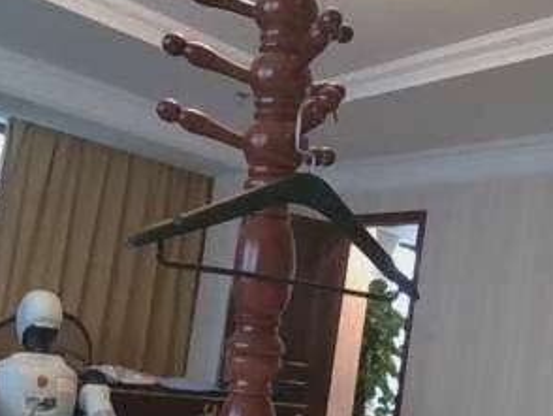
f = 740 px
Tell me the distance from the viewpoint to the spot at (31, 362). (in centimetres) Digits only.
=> 254.5
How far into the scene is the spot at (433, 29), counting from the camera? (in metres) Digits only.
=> 3.450
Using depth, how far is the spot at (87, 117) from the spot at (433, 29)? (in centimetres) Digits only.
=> 223.5
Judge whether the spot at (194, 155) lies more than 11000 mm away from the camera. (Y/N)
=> N
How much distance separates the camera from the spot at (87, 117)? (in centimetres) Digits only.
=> 465.7
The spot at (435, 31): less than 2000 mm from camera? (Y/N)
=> N
